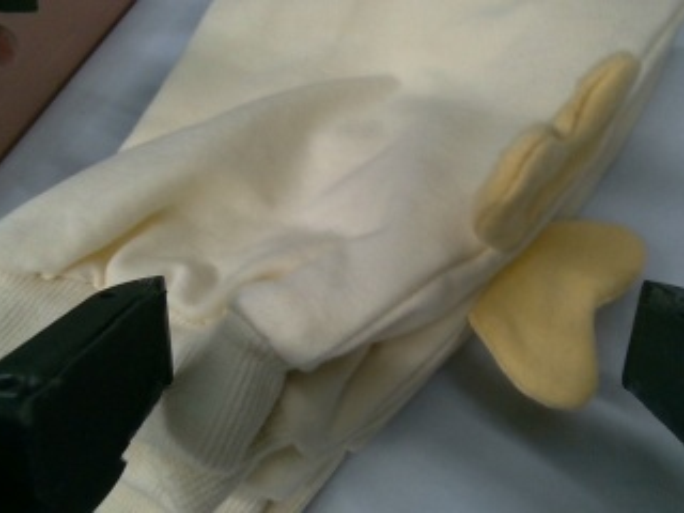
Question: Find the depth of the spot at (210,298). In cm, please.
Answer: Approximately 10.8 cm.

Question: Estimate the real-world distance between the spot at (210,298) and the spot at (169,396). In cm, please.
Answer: 2.7 cm

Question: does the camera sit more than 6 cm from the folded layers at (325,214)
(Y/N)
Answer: Y.

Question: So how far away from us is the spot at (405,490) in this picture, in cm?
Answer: It's roughly 12.2 cm from the lens.

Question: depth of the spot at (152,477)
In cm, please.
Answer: About 8.3 cm.

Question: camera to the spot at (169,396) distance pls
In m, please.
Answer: Its depth is about 0.087 m.

